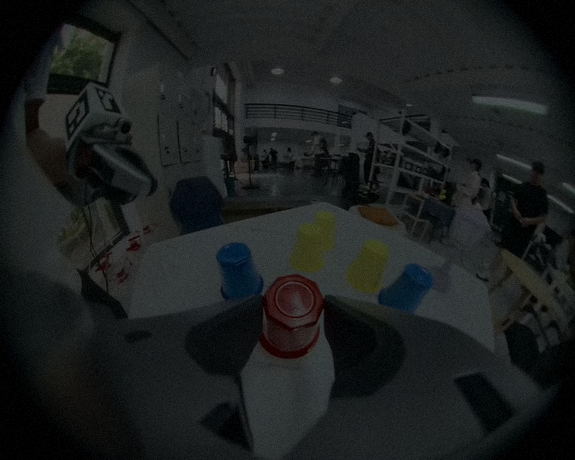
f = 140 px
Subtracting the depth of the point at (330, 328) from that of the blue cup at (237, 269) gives 0.087 m.
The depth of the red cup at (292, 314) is 0.088 m.
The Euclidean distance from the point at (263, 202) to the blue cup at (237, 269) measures 2.124 m.
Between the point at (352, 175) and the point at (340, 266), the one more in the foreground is the point at (340, 266).
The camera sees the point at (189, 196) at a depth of 0.969 m.
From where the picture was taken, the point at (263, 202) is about 2.195 m away.
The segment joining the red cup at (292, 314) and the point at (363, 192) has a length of 2.517 m.
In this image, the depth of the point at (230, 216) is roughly 1.972 m.
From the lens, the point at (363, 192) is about 2.167 m away.
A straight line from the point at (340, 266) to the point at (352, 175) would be 2.371 m long.
